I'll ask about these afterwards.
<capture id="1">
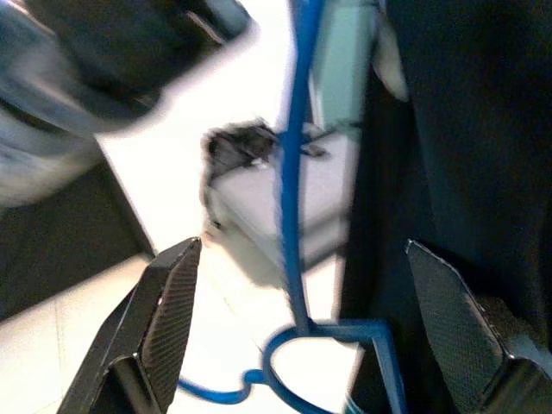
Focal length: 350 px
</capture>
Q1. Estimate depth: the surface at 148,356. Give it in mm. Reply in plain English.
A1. That's 68 millimeters.

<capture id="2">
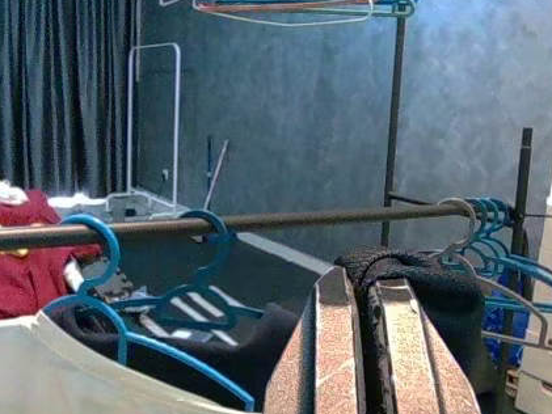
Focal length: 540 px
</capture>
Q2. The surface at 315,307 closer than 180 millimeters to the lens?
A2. yes

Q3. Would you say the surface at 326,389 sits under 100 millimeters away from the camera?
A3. yes

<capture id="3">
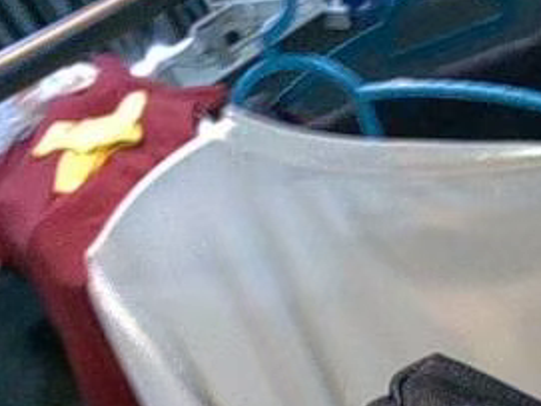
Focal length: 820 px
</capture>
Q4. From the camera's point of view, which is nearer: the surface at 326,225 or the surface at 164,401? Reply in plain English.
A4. The surface at 326,225 is closer to the camera.

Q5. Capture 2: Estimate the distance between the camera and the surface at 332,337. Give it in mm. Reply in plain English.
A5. About 82 millimeters from the camera.

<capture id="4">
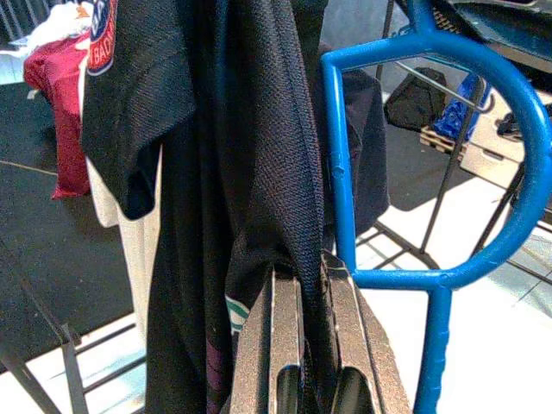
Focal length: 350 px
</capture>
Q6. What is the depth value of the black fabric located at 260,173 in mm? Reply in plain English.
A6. Looks like 90 millimeters.

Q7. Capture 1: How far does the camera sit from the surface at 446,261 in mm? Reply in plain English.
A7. That's 87 millimeters.

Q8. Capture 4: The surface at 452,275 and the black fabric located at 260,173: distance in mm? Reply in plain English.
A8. Around 64 millimeters, point to point.

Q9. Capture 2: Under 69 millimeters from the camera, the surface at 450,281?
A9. no

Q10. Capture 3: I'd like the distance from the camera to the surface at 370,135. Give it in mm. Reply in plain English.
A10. Looks like 388 millimeters.

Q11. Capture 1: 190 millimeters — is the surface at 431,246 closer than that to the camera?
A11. yes

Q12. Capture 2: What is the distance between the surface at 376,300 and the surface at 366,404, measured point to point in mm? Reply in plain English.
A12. It's about 20 millimeters.

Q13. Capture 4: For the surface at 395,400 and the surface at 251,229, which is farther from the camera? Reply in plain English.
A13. The farther one is the surface at 251,229.

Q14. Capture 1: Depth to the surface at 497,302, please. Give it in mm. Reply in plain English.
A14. Somewhere near 75 millimeters.

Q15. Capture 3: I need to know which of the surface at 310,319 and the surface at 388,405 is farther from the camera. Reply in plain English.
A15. It's the surface at 310,319.

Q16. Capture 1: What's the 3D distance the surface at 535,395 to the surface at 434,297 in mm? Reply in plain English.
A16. roughly 26 millimeters

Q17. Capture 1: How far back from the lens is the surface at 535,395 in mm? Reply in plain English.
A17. Approximately 70 millimeters.

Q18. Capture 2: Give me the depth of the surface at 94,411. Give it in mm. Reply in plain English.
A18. Roughly 376 millimeters from the viewpoint.

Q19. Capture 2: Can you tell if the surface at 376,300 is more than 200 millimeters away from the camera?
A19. no

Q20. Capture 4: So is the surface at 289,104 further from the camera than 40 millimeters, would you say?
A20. yes

